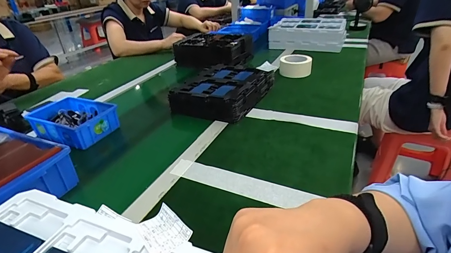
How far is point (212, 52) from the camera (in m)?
1.152
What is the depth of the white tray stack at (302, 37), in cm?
134.7
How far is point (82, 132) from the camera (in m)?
0.686
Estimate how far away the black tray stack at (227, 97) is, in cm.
83.4
